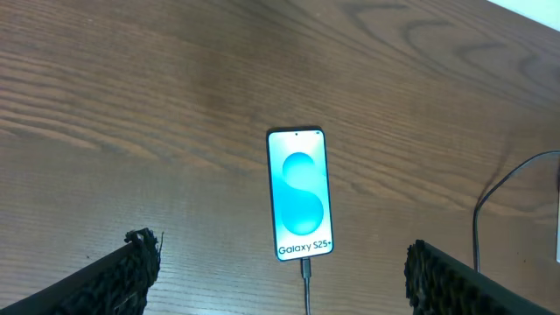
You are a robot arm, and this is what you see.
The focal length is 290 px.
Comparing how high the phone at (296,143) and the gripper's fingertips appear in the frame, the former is higher.
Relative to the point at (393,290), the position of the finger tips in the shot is higher.
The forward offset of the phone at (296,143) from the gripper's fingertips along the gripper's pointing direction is 25.6 cm.
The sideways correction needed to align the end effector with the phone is 1.7 cm to the right.
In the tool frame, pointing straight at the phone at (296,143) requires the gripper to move down.
